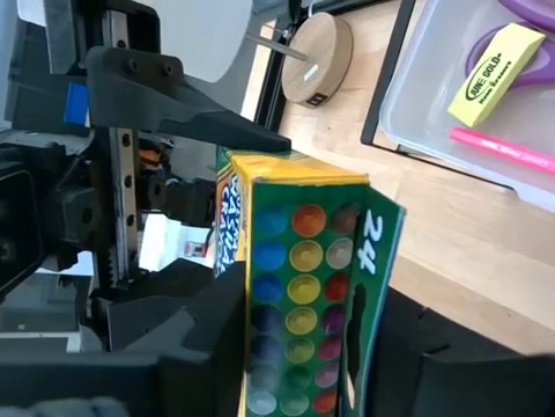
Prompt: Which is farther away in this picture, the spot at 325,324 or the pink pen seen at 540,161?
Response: the pink pen seen at 540,161

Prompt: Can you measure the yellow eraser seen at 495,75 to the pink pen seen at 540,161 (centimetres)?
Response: about 4.9 cm

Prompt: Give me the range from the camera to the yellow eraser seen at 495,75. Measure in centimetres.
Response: about 19.5 cm

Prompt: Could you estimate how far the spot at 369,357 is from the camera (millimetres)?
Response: about 78 mm

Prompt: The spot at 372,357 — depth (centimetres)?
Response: about 7.8 cm

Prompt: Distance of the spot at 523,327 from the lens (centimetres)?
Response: about 31.7 cm

